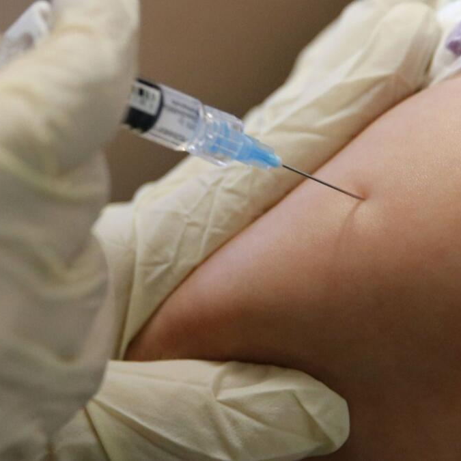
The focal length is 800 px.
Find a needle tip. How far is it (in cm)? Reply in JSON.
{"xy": [322, 182], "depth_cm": 12.5}
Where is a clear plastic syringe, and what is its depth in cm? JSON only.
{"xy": [199, 130], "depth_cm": 11.0}
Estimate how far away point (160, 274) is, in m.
0.14
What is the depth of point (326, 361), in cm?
12.4
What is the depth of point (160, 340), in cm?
14.0
